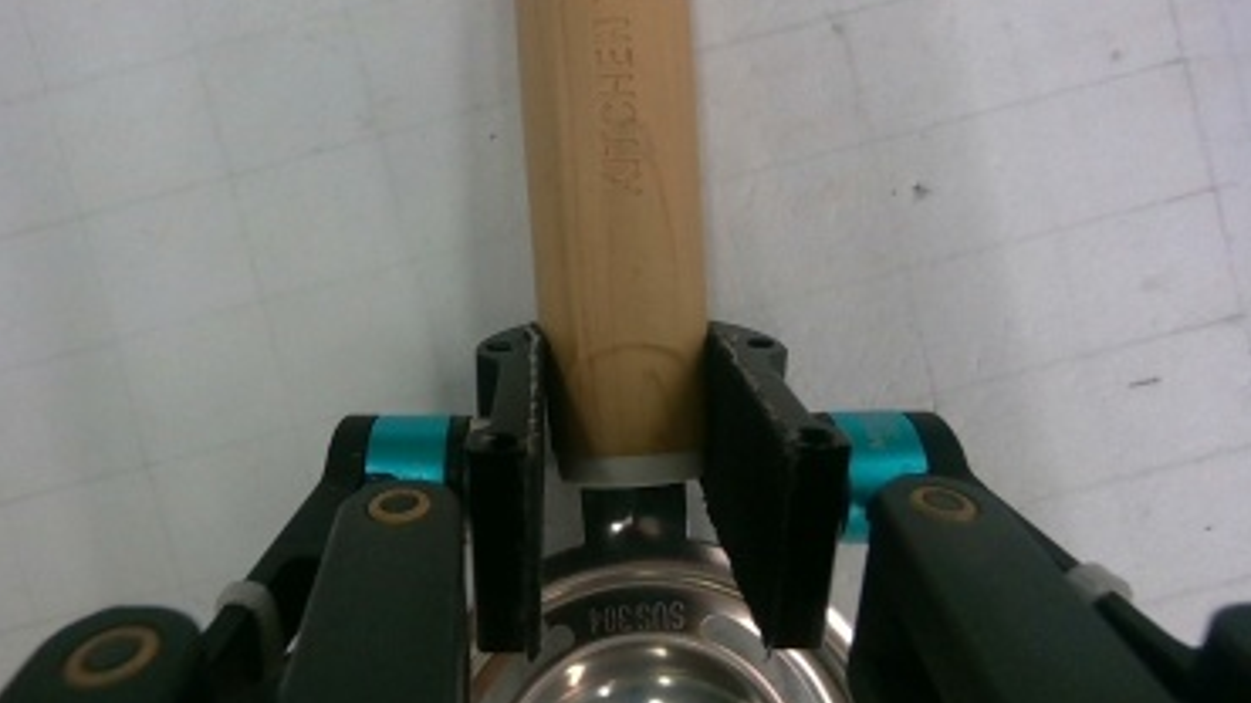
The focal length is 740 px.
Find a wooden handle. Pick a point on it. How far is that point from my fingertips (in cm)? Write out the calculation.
Where the fingertips would meet: at (605, 400), depth ≈ 11.2 cm
Wooden handle: at (603, 28), depth ≈ 8.4 cm
Ahead = object depth − fingertip depth = 8.4 − 11.2 = -2.8 cm
Right of the fingertips ≈ -0.2 cm
Down from the fingertips ≈ -4.4 cm
Straight-line distance = √(ahead² + right² + down²) = √((-2.8)² + (-0.2)² + (-4.4)²) = 5.2 cm
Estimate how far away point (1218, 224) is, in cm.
10.8
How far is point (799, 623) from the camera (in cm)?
7.0
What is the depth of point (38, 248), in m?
0.111
